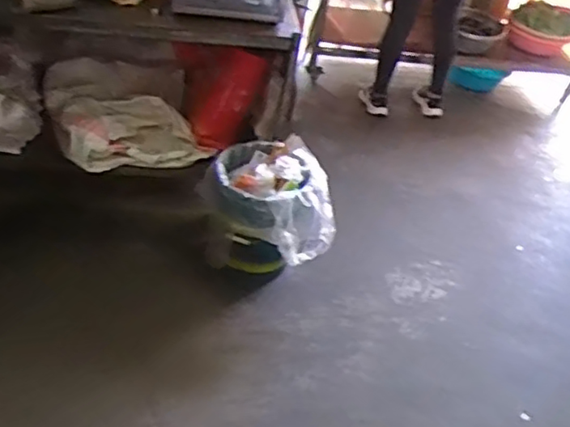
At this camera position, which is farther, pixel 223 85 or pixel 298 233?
pixel 223 85

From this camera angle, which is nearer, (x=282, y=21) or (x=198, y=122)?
(x=282, y=21)

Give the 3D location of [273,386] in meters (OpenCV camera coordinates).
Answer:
(-0.033, 0.488, 1.740)

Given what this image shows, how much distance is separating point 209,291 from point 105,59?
0.831 metres

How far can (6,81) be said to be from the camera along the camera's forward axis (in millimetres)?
2008

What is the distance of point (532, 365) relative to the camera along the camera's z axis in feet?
6.469

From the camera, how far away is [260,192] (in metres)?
1.941

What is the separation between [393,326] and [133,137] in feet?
3.555

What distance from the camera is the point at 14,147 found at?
2012 millimetres

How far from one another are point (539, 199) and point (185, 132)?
1534 mm

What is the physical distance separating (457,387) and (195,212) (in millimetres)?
993

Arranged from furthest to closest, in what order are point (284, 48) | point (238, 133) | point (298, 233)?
point (238, 133)
point (284, 48)
point (298, 233)

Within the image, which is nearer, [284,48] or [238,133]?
[284,48]

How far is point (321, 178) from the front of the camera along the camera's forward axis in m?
1.894

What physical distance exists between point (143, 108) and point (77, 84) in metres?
0.237

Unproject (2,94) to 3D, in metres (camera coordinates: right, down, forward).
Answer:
(-0.952, -0.402, 2.055)

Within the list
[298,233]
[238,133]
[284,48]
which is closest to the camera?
[298,233]

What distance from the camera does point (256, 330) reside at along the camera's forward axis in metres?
1.918

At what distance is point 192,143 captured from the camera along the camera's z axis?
216.4 centimetres

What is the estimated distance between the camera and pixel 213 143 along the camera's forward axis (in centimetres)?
225.6

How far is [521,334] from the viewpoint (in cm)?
208.2

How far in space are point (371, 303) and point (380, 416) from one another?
42.8 cm

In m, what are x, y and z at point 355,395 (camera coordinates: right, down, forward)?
(0.202, 0.519, 1.776)
